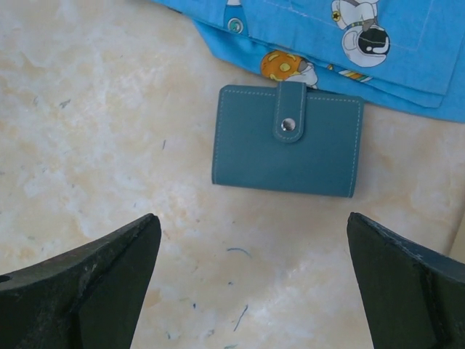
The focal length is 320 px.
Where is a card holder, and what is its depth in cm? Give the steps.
Position in the image: (288, 132)
Edge pixels: (215, 129), (358, 143)
Apparent size = sqrt((358 - 215)^2 + (143 - 129)^2) = 144 px
True size ≈ 10.2 cm
Depth = focal length * true size / apparent size = 320 * 10.2 / 144 = 22.7 cm
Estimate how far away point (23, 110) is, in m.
0.259
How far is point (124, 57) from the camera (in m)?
0.252
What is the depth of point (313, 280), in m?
0.248
